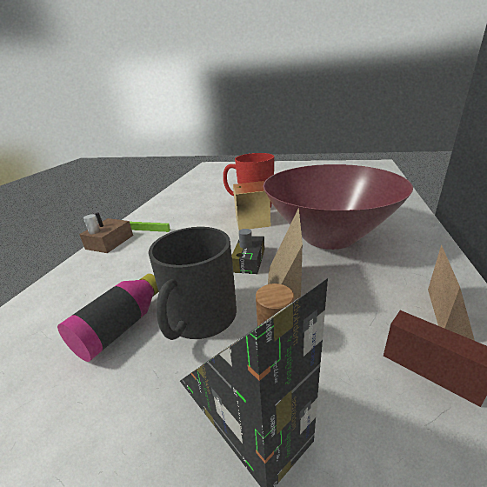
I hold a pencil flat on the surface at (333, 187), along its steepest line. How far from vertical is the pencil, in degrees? 35°
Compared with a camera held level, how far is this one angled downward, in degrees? 29°
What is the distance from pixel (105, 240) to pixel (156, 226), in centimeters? 10.5 cm
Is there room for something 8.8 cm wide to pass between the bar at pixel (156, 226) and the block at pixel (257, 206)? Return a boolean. True
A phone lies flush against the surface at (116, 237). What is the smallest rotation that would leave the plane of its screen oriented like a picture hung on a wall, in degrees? 0°
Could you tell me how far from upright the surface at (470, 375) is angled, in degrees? 0°
